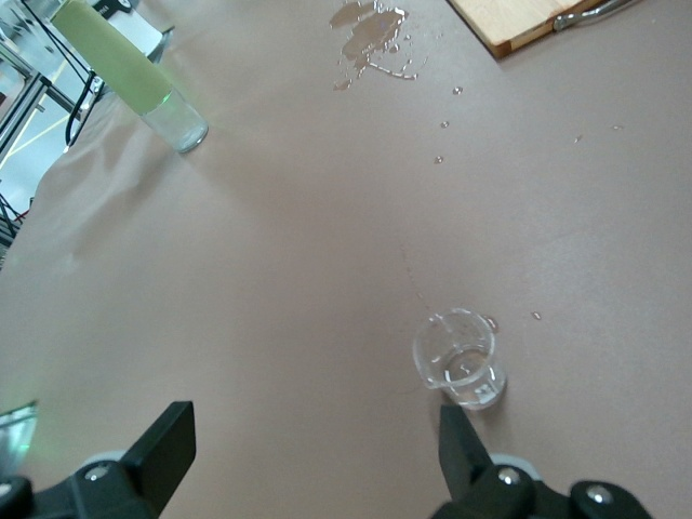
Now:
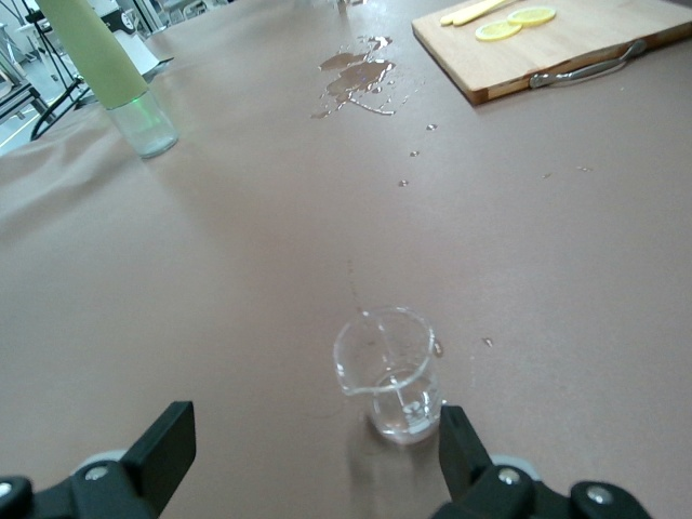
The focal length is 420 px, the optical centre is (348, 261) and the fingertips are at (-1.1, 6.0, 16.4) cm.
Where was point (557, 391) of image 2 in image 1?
[600, 357]
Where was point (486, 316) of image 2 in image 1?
[532, 291]
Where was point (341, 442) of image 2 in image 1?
[424, 412]
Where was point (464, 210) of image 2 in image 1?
[501, 184]
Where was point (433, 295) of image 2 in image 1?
[482, 275]
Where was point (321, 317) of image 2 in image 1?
[387, 304]
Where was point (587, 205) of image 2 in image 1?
[620, 169]
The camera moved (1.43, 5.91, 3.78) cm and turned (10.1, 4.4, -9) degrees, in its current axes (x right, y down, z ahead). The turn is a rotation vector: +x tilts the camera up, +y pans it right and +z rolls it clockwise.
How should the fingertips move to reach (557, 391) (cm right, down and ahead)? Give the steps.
In image 1: (600, 357)
Lens distortion: small
Corrected for the turn = (600, 357) rotated by (-10.1, -4.4, 9) degrees = (549, 471)
Disparity in y = 471 - 391 = 80 px
Pixels from centre = 471 - 261 = 210 px
Depth = (focal length * move down - pixels from centre * move ahead) / disparity = (420 * 5.91 - 210 * 3.78) / 80 = (2482.2 - 793.8) / 80 = 1688.4 / 80 = 21.1 cm
Right of the camera = (x - centre x) * depth / focal length = (557 - 348) * 21.1 / 420 = 10.5 cm
Down from the camera = (y - centre y) * depth / focal length = (391 - 261) * 21.1 / 420 = 6.5 cm
From the fingertips = (right, down, depth) - fingertips = (10.5, 6.5, 21.1) - (-1.1, 6.0, 16.4) = (11.6, 0.5, 4.7) cm
Would closing now pinch that exact spot? no
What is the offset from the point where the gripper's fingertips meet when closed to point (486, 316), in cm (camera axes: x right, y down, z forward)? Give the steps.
In image 1: (532, 291)
Lens distortion: small
Corrected for the turn = (532, 291) rotated by (-10.1, -4.4, 9) degrees = (488, 391)
Disparity in y = 391 - 316 = 75 px
Pixels from centre = 391 - 261 = 130 px
Depth = (focal length * move down - pixels from centre * move ahead) / disparity = (420 * 5.91 - 130 * 3.78) / 75 = (2482.2 - 491.4) / 75 = 1990.8 / 75 = 26.5 cm
Right of the camera = (x - centre x) * depth / focal length = (486 - 348) * 26.5 / 420 = 8.7 cm
Down from the camera = (y - centre y) * depth / focal length = (316 - 261) * 26.5 / 420 = 3.5 cm
From the fingertips = (right, down, depth) - fingertips = (8.7, 3.5, 26.5) - (-1.1, 6.0, 16.4) = (9.8, -2.5, 10.1) cm
Would closing now pinch that exact spot? no
